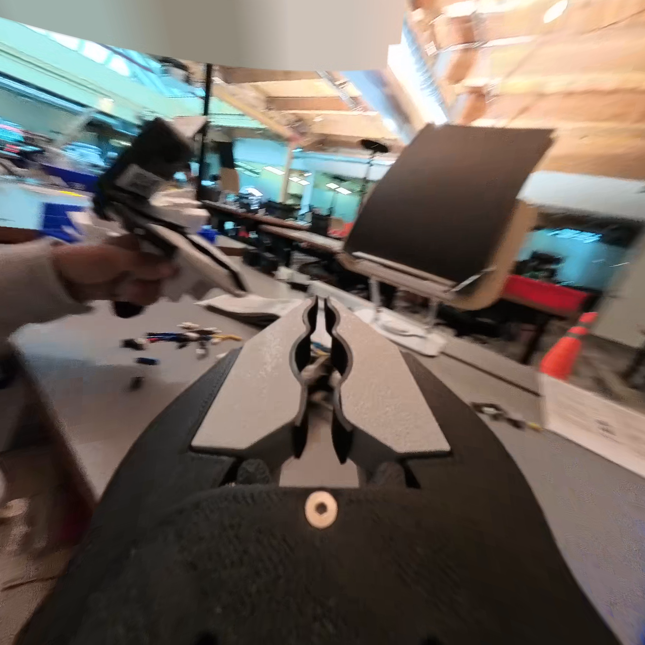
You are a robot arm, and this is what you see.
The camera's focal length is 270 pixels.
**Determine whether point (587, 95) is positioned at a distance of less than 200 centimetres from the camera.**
no

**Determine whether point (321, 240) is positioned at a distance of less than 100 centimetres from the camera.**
no

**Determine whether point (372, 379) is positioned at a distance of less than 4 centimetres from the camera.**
no

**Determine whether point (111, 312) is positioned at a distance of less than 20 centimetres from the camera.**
no

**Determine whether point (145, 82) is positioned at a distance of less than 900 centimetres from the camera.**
yes

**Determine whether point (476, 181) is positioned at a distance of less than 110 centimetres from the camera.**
yes

